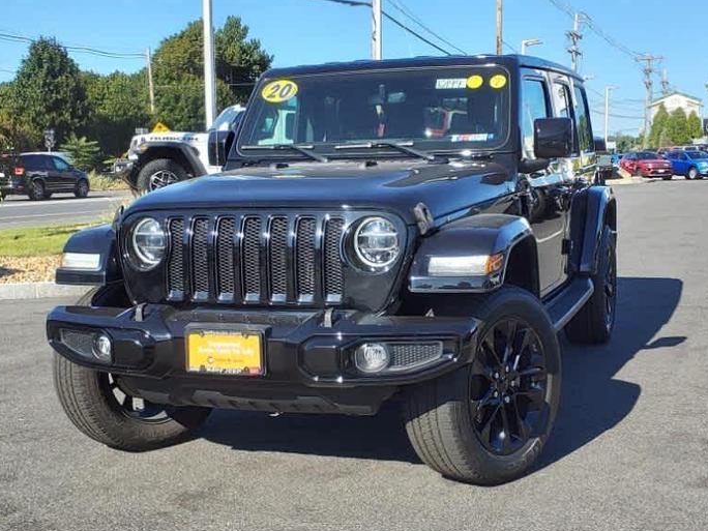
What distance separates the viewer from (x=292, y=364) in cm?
369

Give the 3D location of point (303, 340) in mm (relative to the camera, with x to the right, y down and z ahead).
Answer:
(-192, 285, 3666)

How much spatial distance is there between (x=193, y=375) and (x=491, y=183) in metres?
1.82

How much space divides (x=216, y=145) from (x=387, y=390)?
102 inches

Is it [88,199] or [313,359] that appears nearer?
[313,359]

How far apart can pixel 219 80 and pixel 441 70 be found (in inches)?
2732

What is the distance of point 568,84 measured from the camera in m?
6.83

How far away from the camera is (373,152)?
522 centimetres

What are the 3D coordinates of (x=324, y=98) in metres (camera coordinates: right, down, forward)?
(-0.17, -0.96, 5.55)

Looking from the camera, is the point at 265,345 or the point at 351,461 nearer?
the point at 265,345

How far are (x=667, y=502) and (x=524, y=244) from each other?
137cm

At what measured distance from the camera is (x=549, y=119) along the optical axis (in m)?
5.17

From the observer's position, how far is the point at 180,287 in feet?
13.7

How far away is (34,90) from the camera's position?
61011mm

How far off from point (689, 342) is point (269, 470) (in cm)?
416

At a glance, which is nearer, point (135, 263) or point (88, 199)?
point (135, 263)

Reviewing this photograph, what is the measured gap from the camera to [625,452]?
15.2ft

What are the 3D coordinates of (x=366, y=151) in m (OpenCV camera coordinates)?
(0.07, -0.62, 5.23)

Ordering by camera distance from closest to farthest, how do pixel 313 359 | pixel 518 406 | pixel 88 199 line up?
1. pixel 313 359
2. pixel 518 406
3. pixel 88 199

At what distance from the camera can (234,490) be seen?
4.22 meters

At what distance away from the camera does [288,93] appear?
18.7 ft

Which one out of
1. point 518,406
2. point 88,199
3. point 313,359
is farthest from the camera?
point 88,199

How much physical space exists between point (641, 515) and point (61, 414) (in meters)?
3.32
